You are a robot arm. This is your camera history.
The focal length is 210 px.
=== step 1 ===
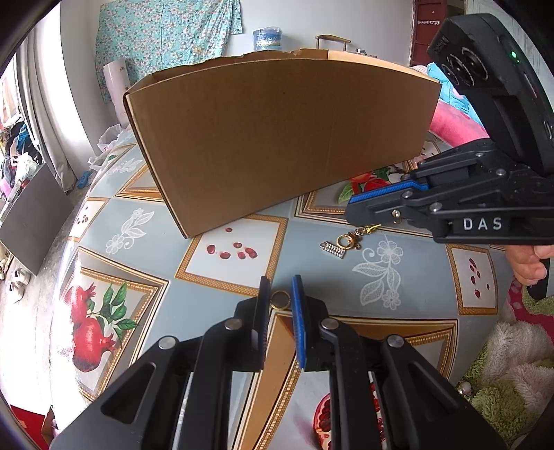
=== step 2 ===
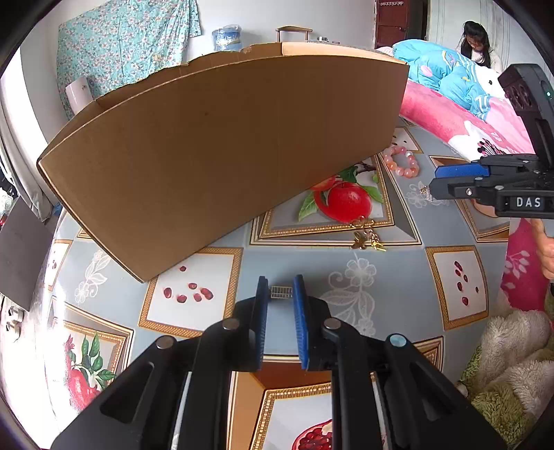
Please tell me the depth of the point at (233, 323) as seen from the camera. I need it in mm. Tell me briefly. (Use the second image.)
The scene depth at the point at (233, 323) is 78 mm.

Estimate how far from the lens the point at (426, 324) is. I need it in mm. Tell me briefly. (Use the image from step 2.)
The depth of the point at (426, 324) is 103 mm.

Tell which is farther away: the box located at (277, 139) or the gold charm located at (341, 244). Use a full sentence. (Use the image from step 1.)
Between the box located at (277, 139) and the gold charm located at (341, 244), the greater distance from the camera belongs to the gold charm.

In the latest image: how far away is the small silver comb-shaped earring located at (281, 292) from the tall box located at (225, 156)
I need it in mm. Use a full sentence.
The straight-line distance between the tall box located at (225, 156) and the small silver comb-shaped earring located at (281, 292) is 86 mm.

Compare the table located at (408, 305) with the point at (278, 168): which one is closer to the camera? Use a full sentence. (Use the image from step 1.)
Out of the table located at (408, 305) and the point at (278, 168), closest to the camera is the table located at (408, 305).

